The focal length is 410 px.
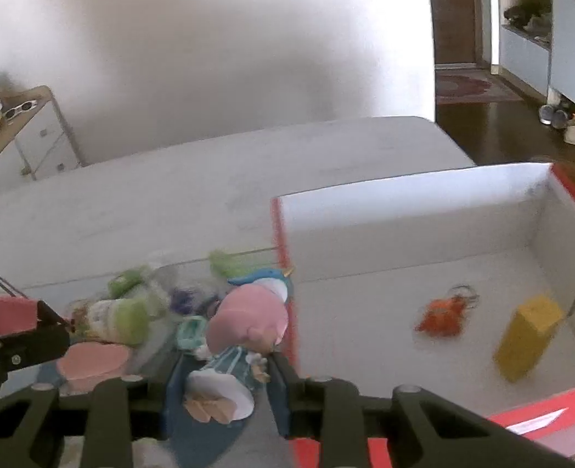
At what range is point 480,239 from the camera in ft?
1.249

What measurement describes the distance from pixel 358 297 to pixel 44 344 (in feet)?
0.900

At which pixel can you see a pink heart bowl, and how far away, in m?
(91, 363), 0.314 m

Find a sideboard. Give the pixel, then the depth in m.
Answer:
(17, 138), 0.928 m

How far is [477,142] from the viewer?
1962 mm

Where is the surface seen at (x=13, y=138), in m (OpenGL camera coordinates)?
(-0.728, 0.279, -0.910)

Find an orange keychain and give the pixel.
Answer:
[442, 317]

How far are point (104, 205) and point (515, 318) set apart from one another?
1.800ft

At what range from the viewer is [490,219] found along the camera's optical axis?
0.367 m

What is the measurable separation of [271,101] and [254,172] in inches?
31.02

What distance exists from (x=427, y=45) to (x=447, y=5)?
1716 mm

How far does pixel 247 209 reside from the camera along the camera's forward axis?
511mm

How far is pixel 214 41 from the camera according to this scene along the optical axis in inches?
44.50

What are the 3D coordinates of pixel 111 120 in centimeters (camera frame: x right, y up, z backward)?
(-57.6, 39.1, -124.6)

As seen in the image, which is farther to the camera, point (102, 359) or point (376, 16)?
point (376, 16)

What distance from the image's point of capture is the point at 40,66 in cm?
107.9

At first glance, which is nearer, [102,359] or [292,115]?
[102,359]

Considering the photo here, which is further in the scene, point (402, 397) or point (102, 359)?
point (102, 359)

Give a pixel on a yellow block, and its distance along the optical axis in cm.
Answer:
(530, 344), 25.5 cm

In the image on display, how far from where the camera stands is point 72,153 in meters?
1.244

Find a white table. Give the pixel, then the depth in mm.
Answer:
(154,199), 559 mm

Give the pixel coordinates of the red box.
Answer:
[565,385]

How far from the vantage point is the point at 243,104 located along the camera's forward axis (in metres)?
1.273
